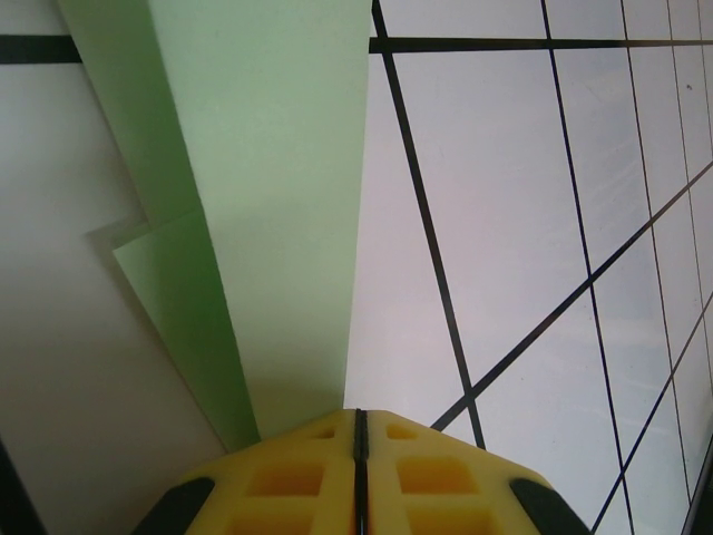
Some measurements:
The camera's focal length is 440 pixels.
### distance camera the spot at pixel (x=255, y=365)
I need it in centimeters.
8.0 centimetres

### What's the camera depth reading for the spot at pixel (x=22, y=441) in centimeters?
6.1 centimetres

### Check which of the spot at pixel (x=502, y=260) and the spot at pixel (x=265, y=247) is farther from the camera.
the spot at pixel (x=502, y=260)

### What's the spatial distance between the spot at pixel (x=119, y=285) and the green paper seen at (x=279, y=223) in centimeters?
2.8 centimetres

### Depth to the green paper seen at (x=279, y=223), please. I need it in centimeters.
8.0 centimetres

### How much distance separates the camera from the spot at pixel (x=119, y=285) in centimeters?
6.9 centimetres

### How far into the scene is the spot at pixel (x=175, y=105), counting from the camera in centimeters?
6.7 centimetres

### Kindly provide the distance between the spot at pixel (x=22, y=441) and the spot at pixel (x=255, y=365). I need it in centimeters.
3.5 centimetres

